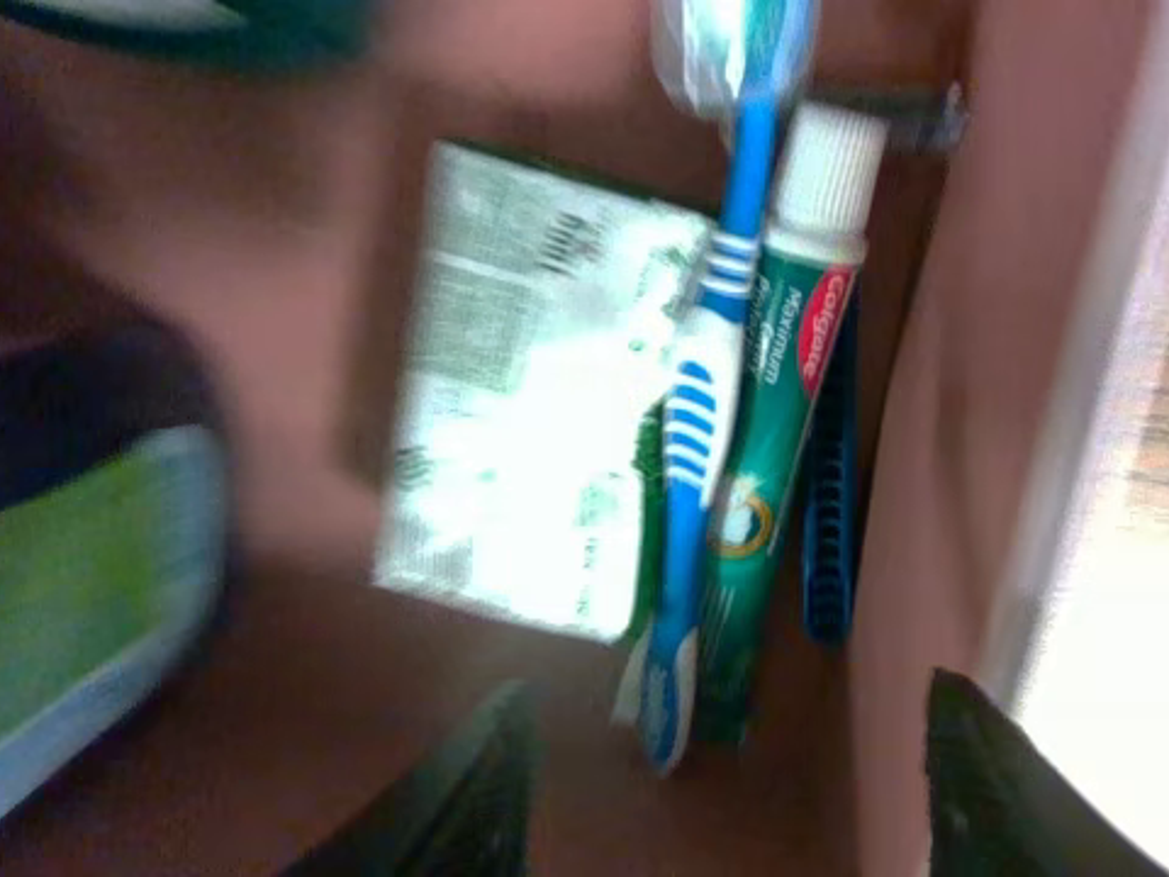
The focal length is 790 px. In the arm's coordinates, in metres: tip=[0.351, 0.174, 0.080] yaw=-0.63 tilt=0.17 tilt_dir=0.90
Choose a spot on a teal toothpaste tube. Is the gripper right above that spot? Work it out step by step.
Teal toothpaste tube: at (812, 259)
Where the gripper would land: (698, 540)
Offset right in the image: about 0.019 m
Offset up in the image: about 0.052 m
Image right, in the arm's axes = (cos(yaw), sin(yaw)) = (cos(-0.63), sin(-0.63)) = (0.808, -0.589)
Image up, in the arm's axes = (-sin(yaw), cos(yaw)) = (0.589, 0.808)
Move = offset right * image right + offset up * image up = 0.019 * (0.808, -0.589) + 0.052 * (0.589, 0.808) = (0.046, 0.031) m
New position = tip + move = (0.351, 0.174) + (0.046, 0.031) = (0.397, 0.205) m
Distance to move = sqrt(0.046^2 + 0.031^2) = 0.055 m
Lined up (within 0.02 m)? 0.055 >= 0.02, so no
